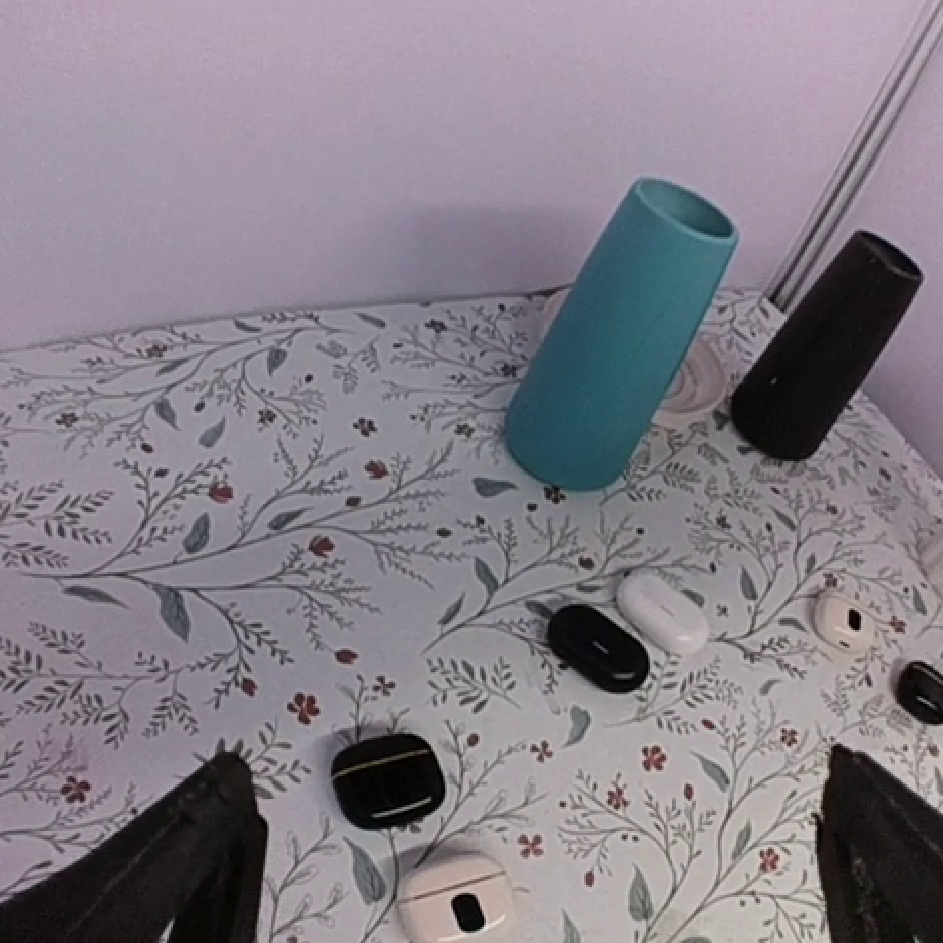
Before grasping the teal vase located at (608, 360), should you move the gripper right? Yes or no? yes
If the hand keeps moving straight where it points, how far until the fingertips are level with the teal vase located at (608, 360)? The teal vase located at (608, 360) is 33.3 centimeters ahead.
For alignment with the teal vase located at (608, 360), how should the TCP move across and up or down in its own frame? Aligning the claw with the teal vase located at (608, 360) in the end effector's frame takes 4.2 centimeters to the right and 3.9 centimeters down.
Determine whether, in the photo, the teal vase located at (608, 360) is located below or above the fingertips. The teal vase located at (608, 360) appears above the fingertips in the photo.
